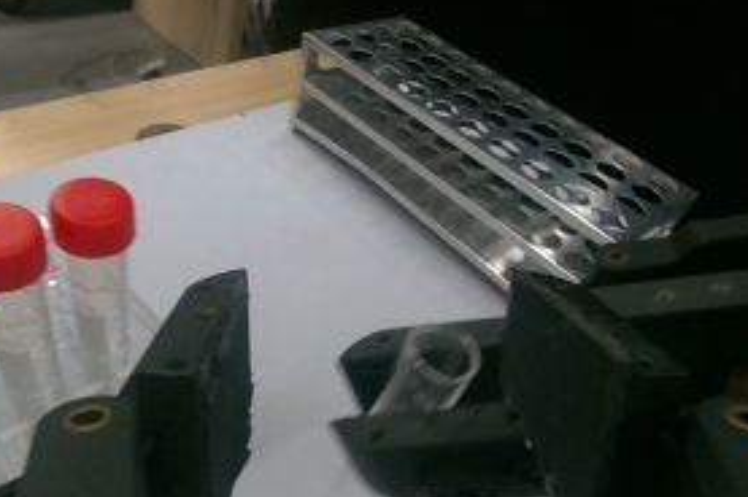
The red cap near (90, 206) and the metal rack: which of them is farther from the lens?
The metal rack

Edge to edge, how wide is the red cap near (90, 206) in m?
0.020 m

